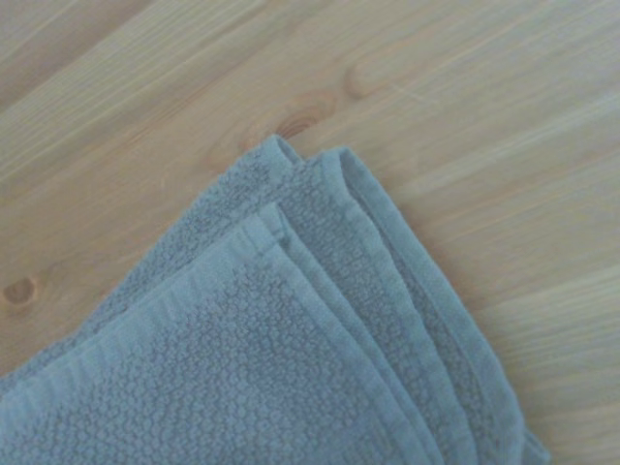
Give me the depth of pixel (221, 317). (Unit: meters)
Approximately 0.21 m.
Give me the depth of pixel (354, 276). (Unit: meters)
Approximately 0.20 m.
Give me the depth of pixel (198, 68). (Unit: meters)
Approximately 0.28 m.
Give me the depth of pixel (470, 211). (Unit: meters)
Approximately 0.21 m.
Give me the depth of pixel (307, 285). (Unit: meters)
Approximately 0.20 m.
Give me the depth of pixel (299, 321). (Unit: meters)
Approximately 0.20 m.
